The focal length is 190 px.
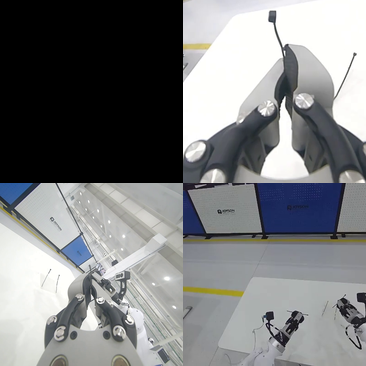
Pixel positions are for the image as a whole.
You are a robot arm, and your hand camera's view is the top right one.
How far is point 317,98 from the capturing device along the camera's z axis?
0.10 m

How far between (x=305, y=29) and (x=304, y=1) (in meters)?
1.36

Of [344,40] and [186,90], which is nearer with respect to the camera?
[344,40]

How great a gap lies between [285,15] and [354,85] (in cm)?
32.5

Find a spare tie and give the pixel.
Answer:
(346, 78)

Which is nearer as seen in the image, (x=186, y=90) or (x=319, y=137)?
(x=319, y=137)

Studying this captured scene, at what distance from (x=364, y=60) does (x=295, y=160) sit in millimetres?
214

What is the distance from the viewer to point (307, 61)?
105 mm

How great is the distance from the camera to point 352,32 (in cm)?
36.0

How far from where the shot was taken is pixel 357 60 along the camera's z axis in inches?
12.89

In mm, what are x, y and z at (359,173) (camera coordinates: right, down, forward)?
(28, 26, 63)

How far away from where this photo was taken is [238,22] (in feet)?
2.27

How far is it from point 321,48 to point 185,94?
1.510 ft

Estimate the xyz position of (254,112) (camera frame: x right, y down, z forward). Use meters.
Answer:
(-0.008, 0.008, 0.085)

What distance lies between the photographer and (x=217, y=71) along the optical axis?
59.0 centimetres

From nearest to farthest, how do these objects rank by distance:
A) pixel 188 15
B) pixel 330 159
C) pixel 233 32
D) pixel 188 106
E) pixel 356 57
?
pixel 330 159
pixel 356 57
pixel 188 106
pixel 233 32
pixel 188 15

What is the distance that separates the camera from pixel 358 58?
32.7 cm

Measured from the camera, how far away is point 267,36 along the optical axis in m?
0.53
